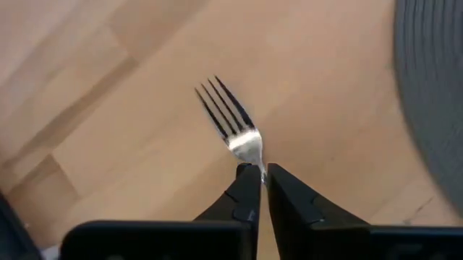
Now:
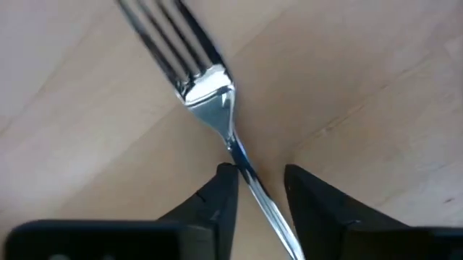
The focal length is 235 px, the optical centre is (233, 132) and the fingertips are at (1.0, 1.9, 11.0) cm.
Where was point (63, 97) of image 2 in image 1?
[150, 151]
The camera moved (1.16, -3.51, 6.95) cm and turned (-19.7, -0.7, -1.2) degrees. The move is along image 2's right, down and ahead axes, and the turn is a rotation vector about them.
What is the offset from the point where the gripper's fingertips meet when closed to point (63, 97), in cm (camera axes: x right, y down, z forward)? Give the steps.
Same point in image 1: (150, 151)
Lens distortion: small
With the camera's turn undone = (150, 151) rotated by (19.7, 0.7, 1.2) degrees = (151, 67)
Shift in x = 151 − 63 = 88 px
Pixels from centre = 151 − 233 = -82 px
Depth = (focal length × move right − pixels from centre × move ahead) / shift = (235 × 1.16 − (-82) × 6.95) / 88 = (272.6 − (-569.9)) / 88 = 842.5 / 88 = 9.6 cm
Right of the camera = (x − centre x) × depth / focal length = (63 − 233) × 9.6 / 235 = -6.9 cm
Down from the camera = (y − centre y) × depth / focal length = (97 − 132) × 9.6 / 235 = -1.4 cm
From the fingertips = (right, down, depth) − fingertips = (-6.9, -1.4, 9.6) − (1.0, 1.9, 11.0) = (-7.9, -3.3, -1.4) cm
Between the fingers? no
